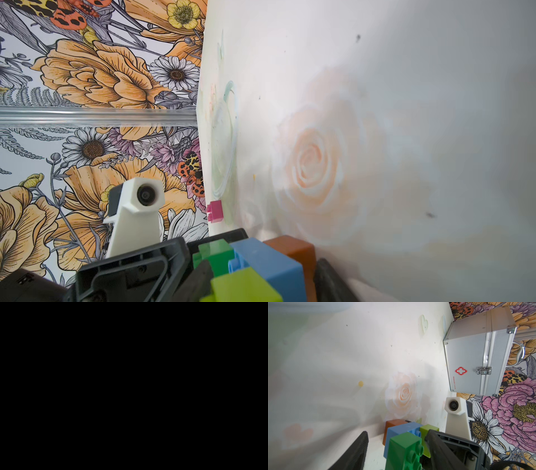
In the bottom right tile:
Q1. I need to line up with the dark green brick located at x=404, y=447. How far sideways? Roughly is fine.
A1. 4mm to the right.

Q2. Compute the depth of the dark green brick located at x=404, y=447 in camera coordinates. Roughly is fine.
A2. 79mm.

